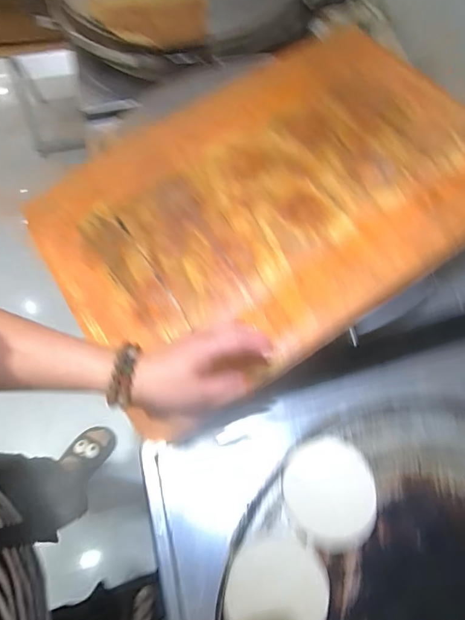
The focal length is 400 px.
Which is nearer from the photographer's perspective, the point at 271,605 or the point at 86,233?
the point at 271,605

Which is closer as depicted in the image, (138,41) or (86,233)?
(86,233)

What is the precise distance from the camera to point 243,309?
540mm

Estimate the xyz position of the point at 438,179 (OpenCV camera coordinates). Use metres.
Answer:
(0.314, -0.201, 0.600)

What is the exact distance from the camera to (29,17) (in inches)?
46.90

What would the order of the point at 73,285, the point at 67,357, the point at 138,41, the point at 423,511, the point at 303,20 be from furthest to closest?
the point at 303,20
the point at 138,41
the point at 73,285
the point at 423,511
the point at 67,357

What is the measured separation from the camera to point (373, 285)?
542mm

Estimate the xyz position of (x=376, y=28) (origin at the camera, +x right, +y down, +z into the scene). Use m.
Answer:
(0.306, -0.601, 0.817)

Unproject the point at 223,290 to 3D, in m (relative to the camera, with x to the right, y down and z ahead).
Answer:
(-0.012, -0.029, 0.551)

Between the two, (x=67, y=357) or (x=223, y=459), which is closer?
(x=67, y=357)

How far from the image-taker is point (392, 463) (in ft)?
1.777

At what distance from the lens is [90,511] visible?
1181 mm

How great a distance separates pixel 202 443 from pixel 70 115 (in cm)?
170.7

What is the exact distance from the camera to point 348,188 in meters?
0.587

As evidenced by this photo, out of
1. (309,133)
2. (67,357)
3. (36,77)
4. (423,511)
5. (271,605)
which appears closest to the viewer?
(67,357)

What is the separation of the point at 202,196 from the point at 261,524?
1.485ft

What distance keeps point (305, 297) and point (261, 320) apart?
0.066 meters

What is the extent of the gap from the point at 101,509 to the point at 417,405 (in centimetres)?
99.0

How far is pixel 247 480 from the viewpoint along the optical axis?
558 millimetres

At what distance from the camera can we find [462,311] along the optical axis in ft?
2.219

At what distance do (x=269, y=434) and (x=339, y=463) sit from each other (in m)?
0.101

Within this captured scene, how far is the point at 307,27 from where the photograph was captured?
0.893 meters

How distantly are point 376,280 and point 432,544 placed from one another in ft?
1.073
